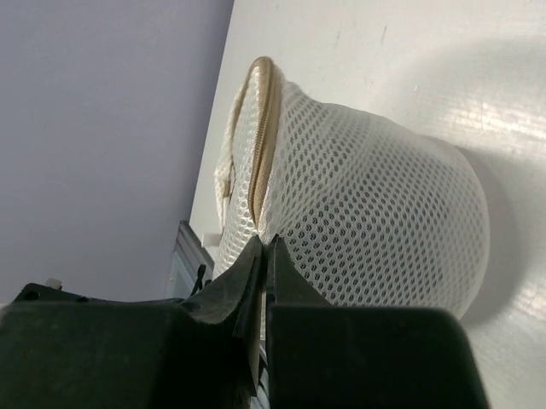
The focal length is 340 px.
Q: Work out whether the point at (x=353, y=60) or the point at (x=415, y=124) is the more distant one.
A: the point at (x=353, y=60)
Q: Guess how far the point at (x=367, y=39) is from the lens.
A: 0.322 meters
Q: the point at (x=95, y=59) or the point at (x=86, y=262) nearer to camera
A: the point at (x=95, y=59)
Q: distance from the point at (x=415, y=124) to the point at (x=95, y=59)?
A: 0.519 meters
Q: Compare the depth of the point at (x=382, y=46) and the point at (x=42, y=239); which is closer to the camera?
A: the point at (x=382, y=46)
Q: How distant is the point at (x=86, y=262) from the point at (x=353, y=60)?
A: 0.617 meters
